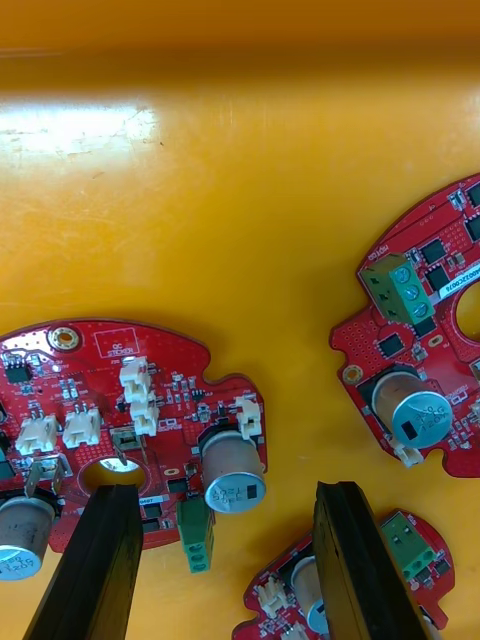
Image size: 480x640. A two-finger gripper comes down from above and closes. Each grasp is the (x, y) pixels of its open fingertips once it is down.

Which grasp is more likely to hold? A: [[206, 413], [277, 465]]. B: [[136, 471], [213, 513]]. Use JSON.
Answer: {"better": "A", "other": "misses"}

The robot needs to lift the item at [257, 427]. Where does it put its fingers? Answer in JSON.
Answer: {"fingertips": [[181, 419], [287, 464]]}

